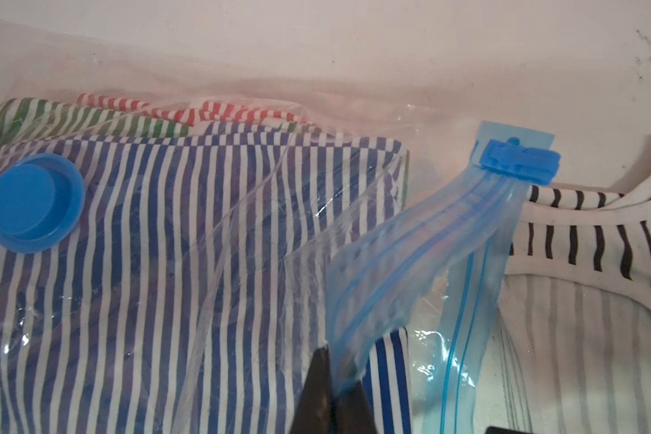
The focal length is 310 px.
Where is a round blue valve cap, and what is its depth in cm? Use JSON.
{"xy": [35, 202], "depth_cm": 16.0}
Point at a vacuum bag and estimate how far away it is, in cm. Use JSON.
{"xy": [29, 63], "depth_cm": 25.1}
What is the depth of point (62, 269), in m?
0.164
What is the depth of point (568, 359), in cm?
19.8
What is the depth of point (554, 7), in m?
0.271
